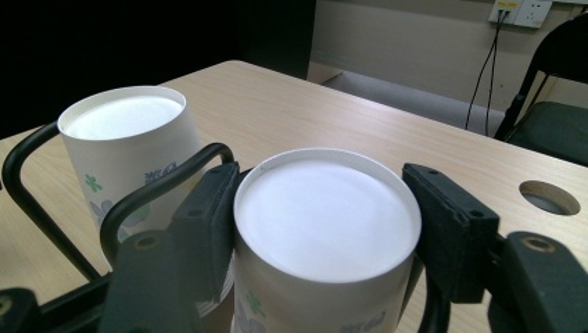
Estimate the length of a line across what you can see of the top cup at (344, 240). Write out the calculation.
Actual size ≈ 4.6 cm
Edge pixels: (236, 240), (418, 240)
Size in pixels = 418 - 236 = 182 px
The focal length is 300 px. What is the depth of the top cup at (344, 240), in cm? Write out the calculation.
Distance from the camera = focal length · actual size / size in pixels = 300 · 4.6 / 182 = 7.6 cm
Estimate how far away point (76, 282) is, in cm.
22.3
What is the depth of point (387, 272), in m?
0.068
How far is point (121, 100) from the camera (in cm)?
14.1
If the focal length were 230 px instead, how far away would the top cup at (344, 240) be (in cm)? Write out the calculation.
Distance from the camera = focal length · actual size / size in pixels = 230 · 4.6 / 182 = 5.8 cm
